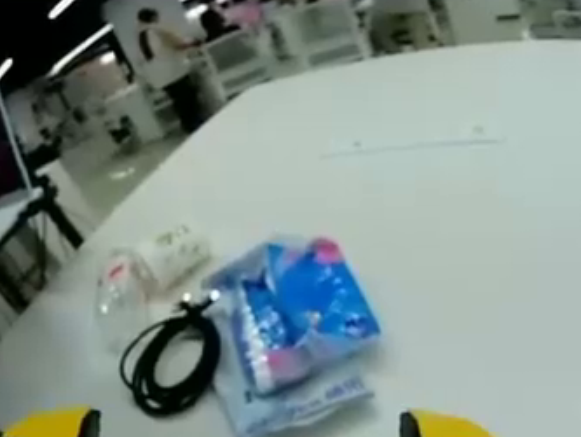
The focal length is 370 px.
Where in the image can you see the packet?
(285,327)

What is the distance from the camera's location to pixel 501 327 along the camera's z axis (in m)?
0.25

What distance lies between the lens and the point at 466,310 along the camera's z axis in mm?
276

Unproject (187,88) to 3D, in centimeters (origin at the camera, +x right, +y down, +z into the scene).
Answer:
(-95.0, -125.7, 326.7)

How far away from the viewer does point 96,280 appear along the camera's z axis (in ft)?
1.71

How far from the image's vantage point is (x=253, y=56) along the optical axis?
2.95 metres

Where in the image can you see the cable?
(171, 359)

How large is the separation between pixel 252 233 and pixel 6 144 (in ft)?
1.54

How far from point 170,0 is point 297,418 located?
4798 mm

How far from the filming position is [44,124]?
13.329 feet

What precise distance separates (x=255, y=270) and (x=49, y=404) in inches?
11.66

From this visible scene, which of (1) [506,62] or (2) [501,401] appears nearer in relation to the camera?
(2) [501,401]

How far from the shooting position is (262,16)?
9.853 ft

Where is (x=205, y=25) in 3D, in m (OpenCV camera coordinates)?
(-0.726, -1.785, 2.985)

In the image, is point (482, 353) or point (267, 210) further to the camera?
point (267, 210)

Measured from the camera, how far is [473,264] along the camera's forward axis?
12.27 inches

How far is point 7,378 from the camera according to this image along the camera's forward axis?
380 millimetres

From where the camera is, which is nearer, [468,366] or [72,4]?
[468,366]

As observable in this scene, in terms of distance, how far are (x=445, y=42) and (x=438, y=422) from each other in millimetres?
3373
